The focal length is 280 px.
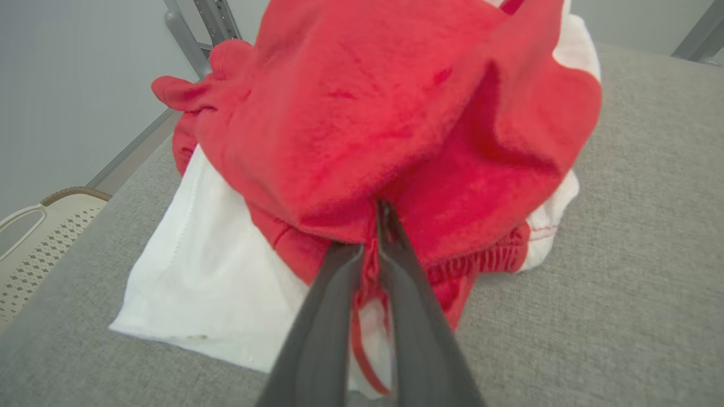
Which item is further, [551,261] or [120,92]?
[120,92]

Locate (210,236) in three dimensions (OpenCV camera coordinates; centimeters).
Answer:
(-7.2, 2.0, 13.2)

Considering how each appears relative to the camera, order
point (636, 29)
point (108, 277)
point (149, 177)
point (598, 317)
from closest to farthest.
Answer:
point (598, 317), point (108, 277), point (149, 177), point (636, 29)

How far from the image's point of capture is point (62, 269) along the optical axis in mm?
151

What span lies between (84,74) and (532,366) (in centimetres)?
70.9

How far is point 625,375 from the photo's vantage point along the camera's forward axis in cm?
10.0

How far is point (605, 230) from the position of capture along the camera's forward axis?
13.2cm

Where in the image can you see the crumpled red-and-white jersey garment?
(362, 113)

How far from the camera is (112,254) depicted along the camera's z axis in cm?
15.3

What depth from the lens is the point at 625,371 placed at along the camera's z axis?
101 millimetres

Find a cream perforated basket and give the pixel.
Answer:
[33, 243]

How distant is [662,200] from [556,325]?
0.098 meters

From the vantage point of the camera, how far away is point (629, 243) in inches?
5.03

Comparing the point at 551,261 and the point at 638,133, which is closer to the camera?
the point at 551,261

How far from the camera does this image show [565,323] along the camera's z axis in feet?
0.369

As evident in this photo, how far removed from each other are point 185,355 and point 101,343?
0.047 m

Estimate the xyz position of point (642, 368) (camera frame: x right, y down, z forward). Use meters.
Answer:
(0.111, 0.068, 0.100)

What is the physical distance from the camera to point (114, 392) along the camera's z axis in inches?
4.51

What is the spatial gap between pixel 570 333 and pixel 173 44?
2.521 ft
